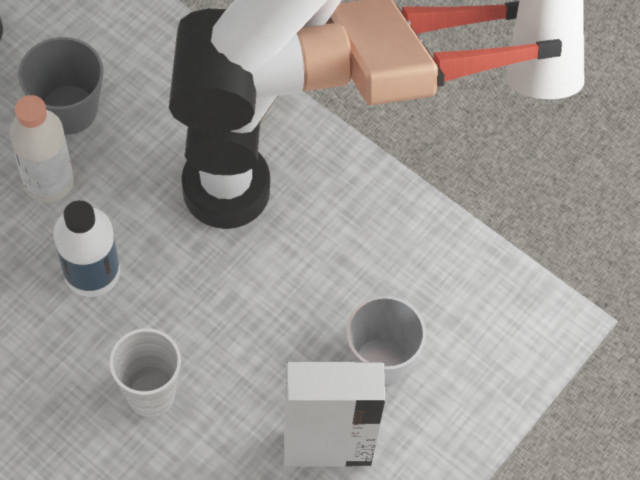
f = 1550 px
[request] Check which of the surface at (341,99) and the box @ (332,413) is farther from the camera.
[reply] The surface at (341,99)
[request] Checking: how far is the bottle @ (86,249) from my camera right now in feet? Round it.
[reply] Roughly 5ft
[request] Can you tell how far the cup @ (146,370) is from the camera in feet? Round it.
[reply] Roughly 5ft
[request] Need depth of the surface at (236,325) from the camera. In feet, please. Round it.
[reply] Roughly 5ft
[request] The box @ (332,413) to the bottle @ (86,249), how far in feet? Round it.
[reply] Roughly 1ft
